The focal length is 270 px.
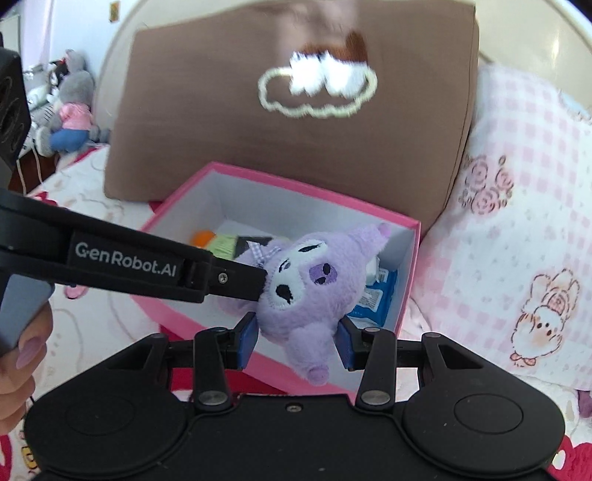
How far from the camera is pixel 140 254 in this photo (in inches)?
2.97

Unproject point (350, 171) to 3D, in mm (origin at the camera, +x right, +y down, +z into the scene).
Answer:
(69, -101, 314)

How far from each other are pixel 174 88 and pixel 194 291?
1.352ft

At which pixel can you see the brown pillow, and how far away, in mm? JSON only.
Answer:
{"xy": [296, 122], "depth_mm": 308}

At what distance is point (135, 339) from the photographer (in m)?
0.304

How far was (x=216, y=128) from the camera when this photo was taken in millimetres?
349

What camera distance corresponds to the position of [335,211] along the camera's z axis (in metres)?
0.328

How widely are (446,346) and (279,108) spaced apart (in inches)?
12.67

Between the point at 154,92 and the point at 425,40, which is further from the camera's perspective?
the point at 154,92

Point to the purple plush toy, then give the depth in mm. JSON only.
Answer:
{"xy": [307, 292], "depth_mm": 127}

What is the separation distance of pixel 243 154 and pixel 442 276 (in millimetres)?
296

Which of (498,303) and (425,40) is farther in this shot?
(498,303)

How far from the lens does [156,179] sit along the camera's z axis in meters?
0.422

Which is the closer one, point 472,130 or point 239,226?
point 472,130

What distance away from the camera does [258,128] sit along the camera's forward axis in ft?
1.081

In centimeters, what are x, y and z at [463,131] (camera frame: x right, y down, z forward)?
(20.0, -14.6, 25.4)

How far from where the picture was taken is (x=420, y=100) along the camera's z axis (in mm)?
244

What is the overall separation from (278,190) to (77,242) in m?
0.300

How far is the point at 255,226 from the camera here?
0.419 metres
